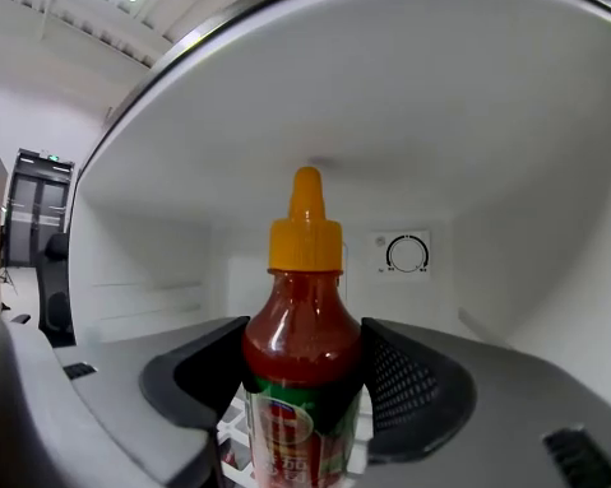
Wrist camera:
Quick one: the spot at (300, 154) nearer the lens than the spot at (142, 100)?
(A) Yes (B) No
B
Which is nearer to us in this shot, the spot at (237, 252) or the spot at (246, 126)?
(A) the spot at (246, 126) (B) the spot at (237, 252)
A
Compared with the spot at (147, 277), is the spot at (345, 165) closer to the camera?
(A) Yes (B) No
A
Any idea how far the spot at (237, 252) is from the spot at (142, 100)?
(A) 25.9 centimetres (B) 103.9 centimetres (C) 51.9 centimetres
A
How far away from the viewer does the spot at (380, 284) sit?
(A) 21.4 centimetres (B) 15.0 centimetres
A
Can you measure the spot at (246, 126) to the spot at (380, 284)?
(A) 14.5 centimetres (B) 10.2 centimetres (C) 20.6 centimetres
C
